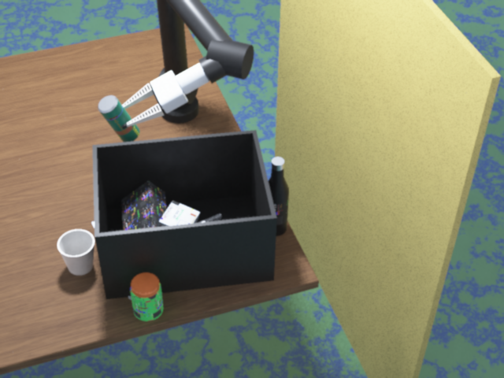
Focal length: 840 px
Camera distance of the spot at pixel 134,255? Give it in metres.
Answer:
Approx. 1.88 m.
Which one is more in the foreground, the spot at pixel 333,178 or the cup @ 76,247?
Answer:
The cup @ 76,247.
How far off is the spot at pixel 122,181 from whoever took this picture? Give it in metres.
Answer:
Approx. 2.11 m.
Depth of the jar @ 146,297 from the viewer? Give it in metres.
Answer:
Approx. 1.86 m.
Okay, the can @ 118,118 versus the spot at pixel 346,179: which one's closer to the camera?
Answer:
The can @ 118,118.
